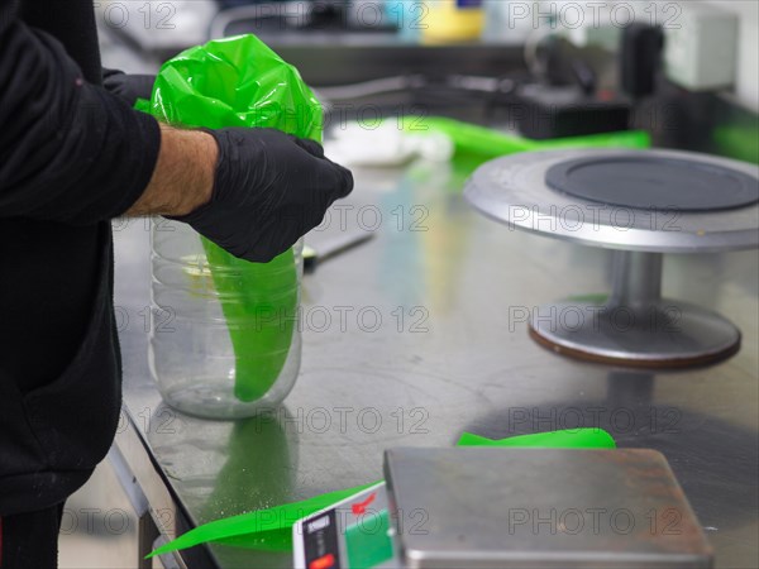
the spot at 28,226 range from camera: 1.40 m
straight-line distance the spot at 15,81 to the scale platform at pixel 510,512: 0.47 m
nearer of the metal pedestal base and the black latex glove at pixel 267,192: the black latex glove
dist the metal pedestal base at pixel 636,323 to the black latex glove at pixel 267,192: 0.50 m
farther item, the scale platform at pixel 510,512 vs the spot at 691,95: the spot at 691,95
straight-line distance the spot at 28,226 to the spot at 124,122: 0.14 m
the spot at 15,81 depth value: 1.25 m
estimated depth of the spot at 124,122: 1.33 m
